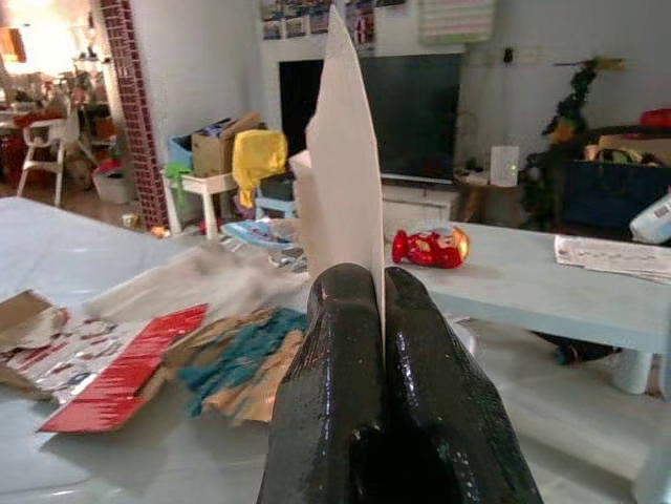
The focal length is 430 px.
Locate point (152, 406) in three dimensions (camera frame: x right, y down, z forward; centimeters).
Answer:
(-12.9, 10.8, 29.4)

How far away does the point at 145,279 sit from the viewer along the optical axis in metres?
0.441

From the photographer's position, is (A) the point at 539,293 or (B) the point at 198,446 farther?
(A) the point at 539,293

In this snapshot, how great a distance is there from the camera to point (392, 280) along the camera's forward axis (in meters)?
0.087

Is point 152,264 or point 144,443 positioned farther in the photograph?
point 152,264

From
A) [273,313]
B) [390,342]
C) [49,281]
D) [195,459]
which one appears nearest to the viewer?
[390,342]

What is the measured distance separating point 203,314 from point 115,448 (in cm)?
12.0

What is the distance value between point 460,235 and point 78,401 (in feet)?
2.837

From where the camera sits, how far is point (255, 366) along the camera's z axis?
0.900ft

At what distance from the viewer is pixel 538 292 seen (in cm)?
92.0

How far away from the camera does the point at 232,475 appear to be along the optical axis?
0.799ft

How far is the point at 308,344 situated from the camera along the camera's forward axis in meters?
0.070

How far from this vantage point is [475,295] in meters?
0.913

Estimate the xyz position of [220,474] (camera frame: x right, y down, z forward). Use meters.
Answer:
(-0.068, 0.128, 0.245)

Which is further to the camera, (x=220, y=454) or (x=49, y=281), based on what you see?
(x=49, y=281)

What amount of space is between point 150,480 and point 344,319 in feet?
0.772

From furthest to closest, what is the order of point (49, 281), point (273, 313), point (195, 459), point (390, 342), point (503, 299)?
point (503, 299) → point (49, 281) → point (273, 313) → point (195, 459) → point (390, 342)

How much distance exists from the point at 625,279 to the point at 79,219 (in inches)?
44.50

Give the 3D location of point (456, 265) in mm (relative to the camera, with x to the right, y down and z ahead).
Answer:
(278, 33, 1006)

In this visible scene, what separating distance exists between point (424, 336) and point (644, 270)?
117.9cm

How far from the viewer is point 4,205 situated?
804mm

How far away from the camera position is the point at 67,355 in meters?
0.337

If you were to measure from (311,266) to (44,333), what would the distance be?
1.020 feet
